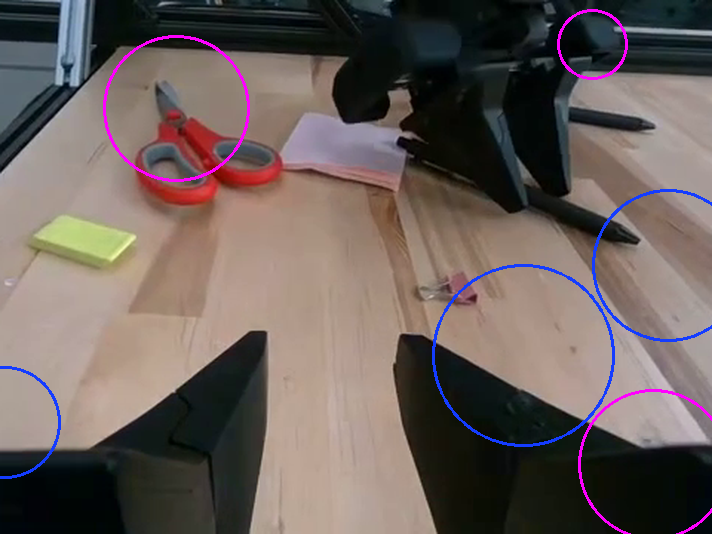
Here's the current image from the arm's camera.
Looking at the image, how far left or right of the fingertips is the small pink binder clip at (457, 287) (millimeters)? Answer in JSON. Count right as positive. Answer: {"right_mm": 63}
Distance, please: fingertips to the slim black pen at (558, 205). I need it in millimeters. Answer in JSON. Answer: {"estimate_mm": 214}
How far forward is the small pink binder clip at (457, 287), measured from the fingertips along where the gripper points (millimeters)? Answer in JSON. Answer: {"estimate_mm": 102}
